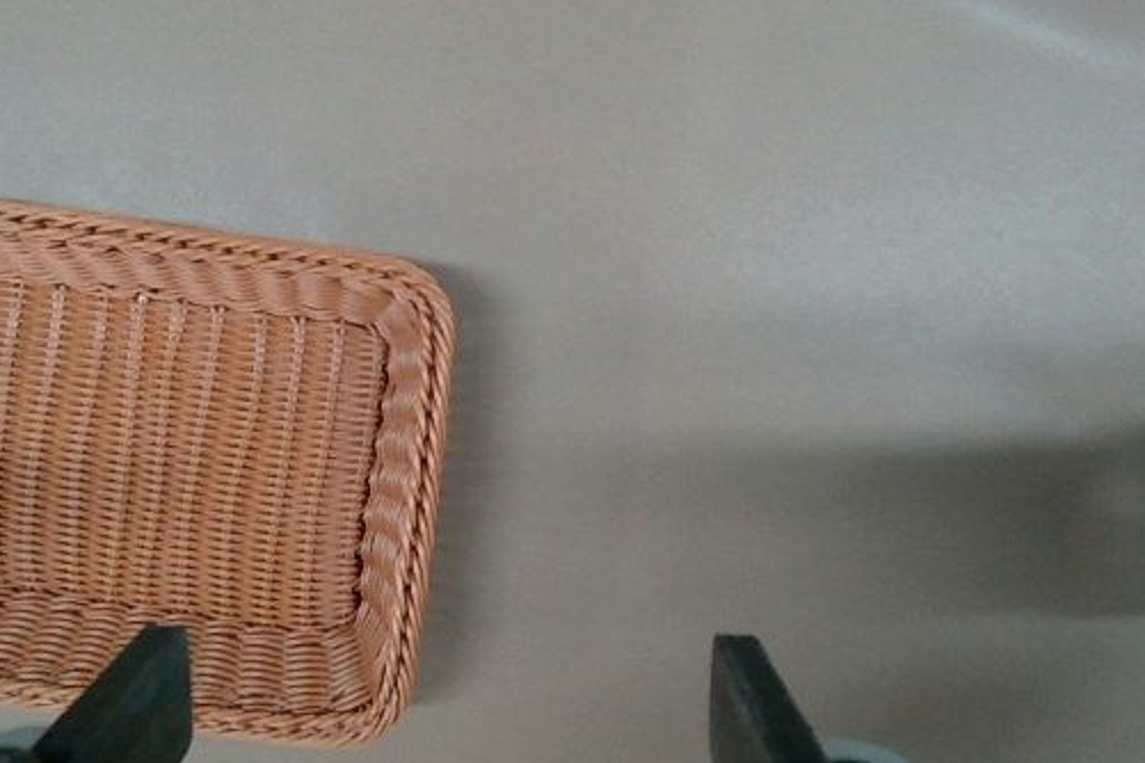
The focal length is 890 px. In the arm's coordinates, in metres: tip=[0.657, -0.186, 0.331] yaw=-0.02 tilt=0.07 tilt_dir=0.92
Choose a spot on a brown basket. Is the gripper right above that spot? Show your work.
Brown basket: at (67, 430)
Going straight down, the gripper lands at: (465, 442)
Error right in the image ≈ -0.217 m
Error up in the image ≈ 0.013 m
Image right, in the arm's axes = (cos(yaw), sin(yaw)) = (cos(-0.02), sin(-0.02)) = (1.000, -0.020)
Image up, in the arm's axes = (-sin(yaw), cos(yaw)) = (0.020, 1.000)
Move = error right × image right + error up × image up = -0.217 × (1.000, -0.020) + 0.013 × (0.020, 1.000) = (-0.217, 0.017) m
Goal = tip + move = (0.657, -0.186) + (-0.217, 0.017) = (0.440, -0.169) m
Length of the move = √((-0.217)² + 0.017²) = 0.218 m
Lined up (within 0.02 m)? 0.218 ≥ 0.02, so no
